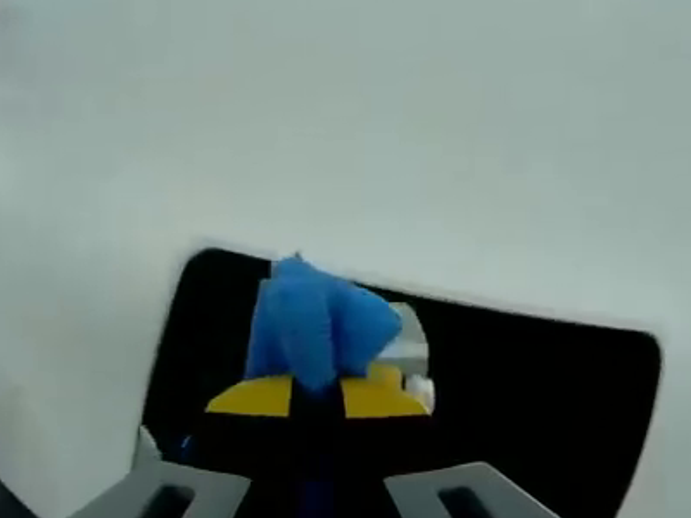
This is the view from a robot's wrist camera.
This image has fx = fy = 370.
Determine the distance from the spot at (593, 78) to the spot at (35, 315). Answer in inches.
I'd say 14.9 inches.
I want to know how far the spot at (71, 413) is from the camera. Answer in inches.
About 6.0 inches.
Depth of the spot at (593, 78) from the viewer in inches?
I'd say 6.6 inches.
